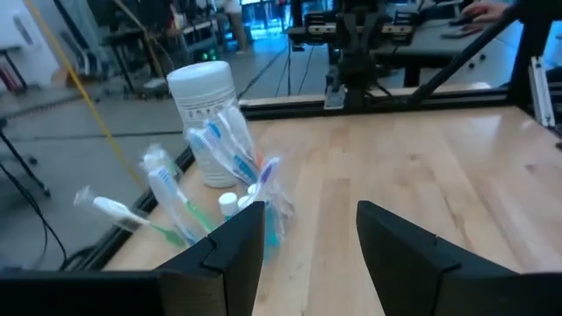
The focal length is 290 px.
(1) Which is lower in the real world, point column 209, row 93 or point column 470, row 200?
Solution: Point column 470, row 200 is lower.
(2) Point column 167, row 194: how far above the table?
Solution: Its height is 13.2 centimetres.
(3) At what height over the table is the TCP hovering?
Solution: I'd estimate 22.8 centimetres.
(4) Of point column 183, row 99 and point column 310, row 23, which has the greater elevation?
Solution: It's point column 310, row 23.
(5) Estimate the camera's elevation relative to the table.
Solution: The camera is at 30.2 centimetres.
